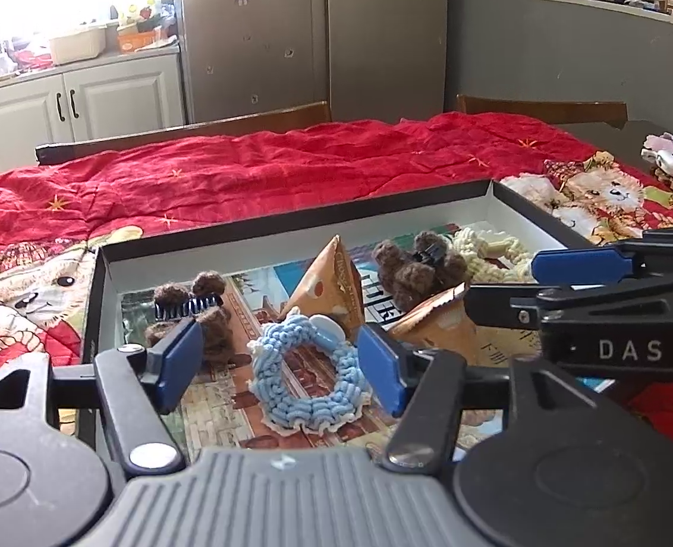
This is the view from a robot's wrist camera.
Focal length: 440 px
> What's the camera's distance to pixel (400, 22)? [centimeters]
130.7 cm
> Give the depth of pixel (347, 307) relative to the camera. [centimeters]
23.7 cm
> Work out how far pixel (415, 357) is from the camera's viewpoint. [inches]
4.3 in
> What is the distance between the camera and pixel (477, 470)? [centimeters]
6.0 cm
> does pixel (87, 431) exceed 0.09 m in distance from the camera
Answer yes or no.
yes
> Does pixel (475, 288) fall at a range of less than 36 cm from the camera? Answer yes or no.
yes
